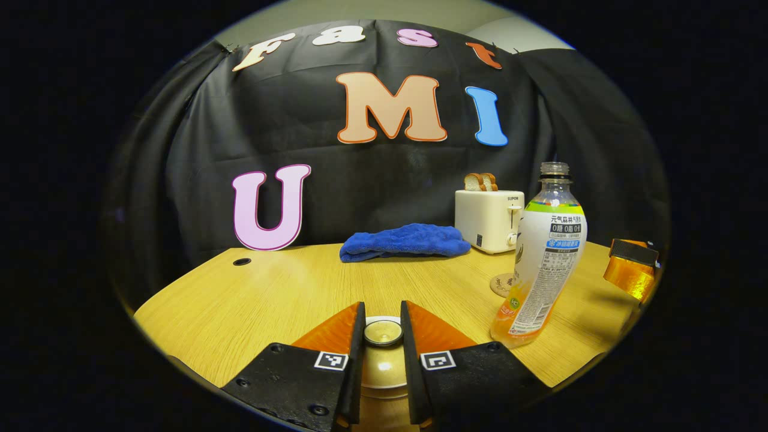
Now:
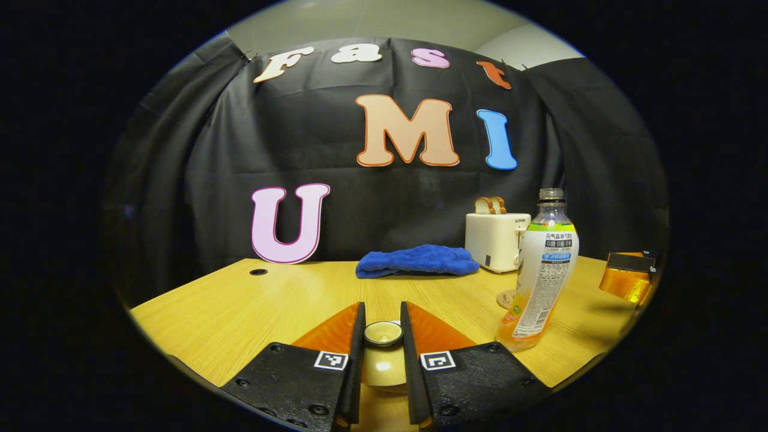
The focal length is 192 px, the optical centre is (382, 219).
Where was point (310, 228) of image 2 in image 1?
[292, 212]
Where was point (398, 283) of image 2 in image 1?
[384, 266]
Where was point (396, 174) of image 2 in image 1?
[380, 151]
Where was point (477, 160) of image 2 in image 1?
[466, 136]
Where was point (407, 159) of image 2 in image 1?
[391, 135]
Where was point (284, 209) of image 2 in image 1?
[265, 193]
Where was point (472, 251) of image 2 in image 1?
[462, 230]
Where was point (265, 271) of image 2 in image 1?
[249, 260]
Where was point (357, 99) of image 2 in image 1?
[338, 78]
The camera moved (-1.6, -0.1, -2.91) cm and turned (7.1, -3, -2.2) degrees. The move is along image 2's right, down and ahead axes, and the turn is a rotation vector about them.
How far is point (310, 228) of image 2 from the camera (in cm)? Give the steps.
Match in image 1: (292, 212)
Lens distortion: small
With the camera's turn undone = (292, 212) rotated by (-7.1, 3, 2.2) degrees = (304, 233)
Disparity in x = 304 - 310 = -6 px, too small to triangulate
Estimated depth ≈ 58.8 cm
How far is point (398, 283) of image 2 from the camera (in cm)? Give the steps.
Match in image 1: (384, 266)
Lens distortion: too large to triangulate
Estimated depth ≈ 40.0 cm
